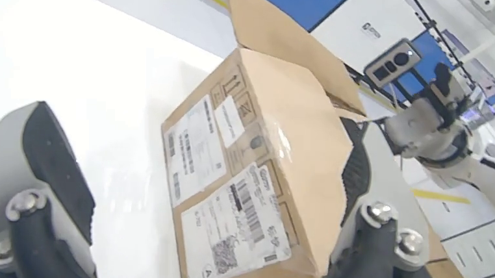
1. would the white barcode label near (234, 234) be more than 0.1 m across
Nope.
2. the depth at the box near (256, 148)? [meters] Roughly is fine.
0.28 m.
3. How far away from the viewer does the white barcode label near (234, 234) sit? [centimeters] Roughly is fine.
27 cm.
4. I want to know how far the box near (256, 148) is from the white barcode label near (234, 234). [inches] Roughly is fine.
3 in.
